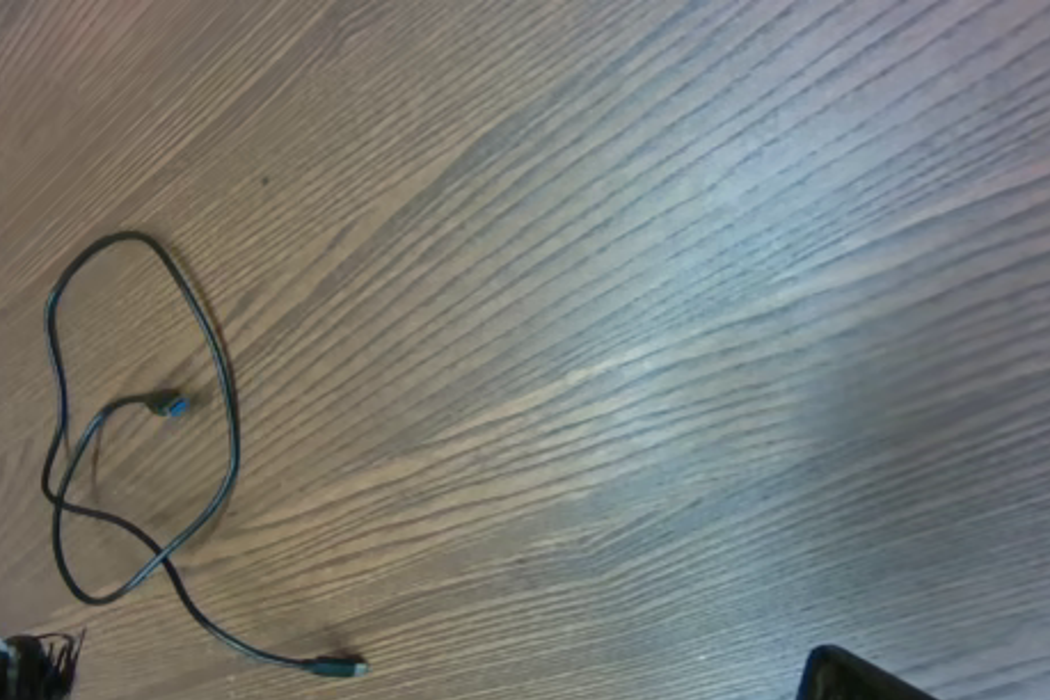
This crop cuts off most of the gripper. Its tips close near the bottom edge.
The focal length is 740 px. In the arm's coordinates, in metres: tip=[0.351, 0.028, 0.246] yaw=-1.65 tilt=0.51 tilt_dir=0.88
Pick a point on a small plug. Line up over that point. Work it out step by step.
Small plug: at (332, 666)
Spot straight below the gripper: (688, 413)
Gap right in the image ≈ -0.188 m
Gap up in the image ≈ -0.160 m
Image right, in the arm's axes = (cos(yaw), sin(yaw)) = (cos(-1.65), sin(-1.65)) = (-0.079, -0.997)
Image up, in the arm's axes = (-sin(yaw), cos(yaw)) = (0.997, -0.079)
Move = gap right × image right + gap up × image up = -0.188 × (-0.079, -0.997) + (-0.160) × (0.997, -0.079) = (-0.145, 0.200) m
Target = tip + move = (0.351, 0.028) + (-0.145, 0.200) = (0.206, 0.228) m
Distance to move = √((-0.145)² + 0.200²) = 0.247 m
Lined up to begin with (within 0.02 m)? 0.247 ≥ 0.02, so no
